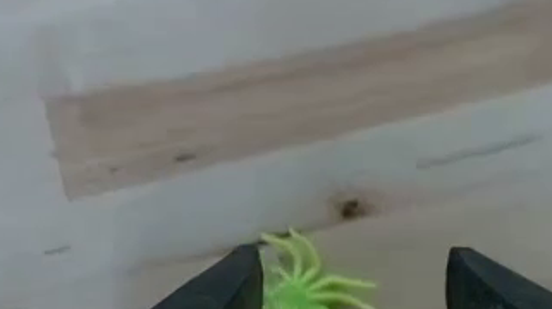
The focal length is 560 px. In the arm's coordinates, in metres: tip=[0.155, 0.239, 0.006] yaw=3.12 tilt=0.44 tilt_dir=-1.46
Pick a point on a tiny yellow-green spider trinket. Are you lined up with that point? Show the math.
Tiny yellow-green spider trinket: at (303, 289)
Where the gripper would land: (359, 270)
Offset right in the image ≈ -0.012 m
Offset up in the image ≈ -0.004 m
Image right, in the arm's axes = (cos(yaw), sin(yaw)) = (cos(3.12), sin(3.12)) = (-1.000, 0.022)
Image up, in the arm's axes = (-sin(yaw), cos(yaw)) = (-0.022, -1.000)
Move = offset right · image right + offset up · image up = -0.012 · (-1.000, 0.022) + (-0.004) · (-0.022, -1.000) = (0.012, 0.004) m
Target = tip + move = (0.155, 0.239) + (0.012, 0.004) = (0.167, 0.243) m
Length of the move = √(0.012² + 0.004²) = 0.013 m
Lined up (within 0.02 m)? 0.013 < 0.02, so yes
